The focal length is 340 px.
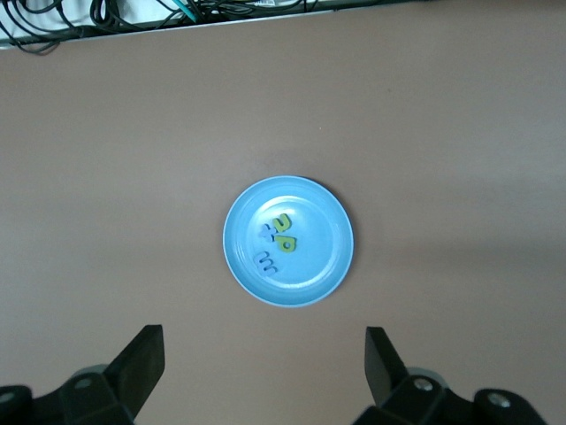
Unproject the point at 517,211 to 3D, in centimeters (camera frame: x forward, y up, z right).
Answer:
(47.4, 0.7, 32.3)

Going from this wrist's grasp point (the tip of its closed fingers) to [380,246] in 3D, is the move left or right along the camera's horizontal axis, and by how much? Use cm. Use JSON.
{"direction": "right", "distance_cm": 15.2}

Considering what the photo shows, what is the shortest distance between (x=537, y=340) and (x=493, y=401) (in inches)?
19.93

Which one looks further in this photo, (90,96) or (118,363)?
(90,96)

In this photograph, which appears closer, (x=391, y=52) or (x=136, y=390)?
(x=136, y=390)

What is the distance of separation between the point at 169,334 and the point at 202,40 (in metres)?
0.493

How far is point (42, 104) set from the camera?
60.6 centimetres

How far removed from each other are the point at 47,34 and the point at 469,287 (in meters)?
0.801

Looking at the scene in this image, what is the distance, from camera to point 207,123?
55.0 cm

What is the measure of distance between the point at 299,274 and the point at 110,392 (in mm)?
445

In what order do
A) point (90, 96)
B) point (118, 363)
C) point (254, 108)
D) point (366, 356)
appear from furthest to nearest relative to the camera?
1. point (90, 96)
2. point (254, 108)
3. point (366, 356)
4. point (118, 363)

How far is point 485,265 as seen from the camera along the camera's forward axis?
487 mm

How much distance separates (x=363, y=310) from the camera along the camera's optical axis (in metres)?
0.526

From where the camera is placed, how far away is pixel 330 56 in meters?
0.505

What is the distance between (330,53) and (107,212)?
1.492 feet

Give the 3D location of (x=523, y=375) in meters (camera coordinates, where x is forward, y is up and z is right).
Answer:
(0.491, -0.230, 0.343)

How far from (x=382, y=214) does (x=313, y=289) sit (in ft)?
0.503

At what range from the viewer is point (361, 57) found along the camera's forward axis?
497mm

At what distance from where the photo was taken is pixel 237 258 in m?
0.545

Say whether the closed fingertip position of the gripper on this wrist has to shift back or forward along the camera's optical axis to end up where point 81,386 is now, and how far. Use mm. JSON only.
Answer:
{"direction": "back", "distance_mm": 62}

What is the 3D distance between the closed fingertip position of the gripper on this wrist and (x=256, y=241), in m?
0.384

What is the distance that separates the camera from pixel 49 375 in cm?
65.3

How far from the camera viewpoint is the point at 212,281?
0.571m

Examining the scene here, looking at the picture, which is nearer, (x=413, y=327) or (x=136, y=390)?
(x=136, y=390)

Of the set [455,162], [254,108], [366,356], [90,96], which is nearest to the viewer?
[366,356]

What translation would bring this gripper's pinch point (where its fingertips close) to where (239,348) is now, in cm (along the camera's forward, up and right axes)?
(40.8, -15.9, -6.8)

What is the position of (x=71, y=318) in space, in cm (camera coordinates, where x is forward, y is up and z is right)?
(63.2, -19.0, -40.0)
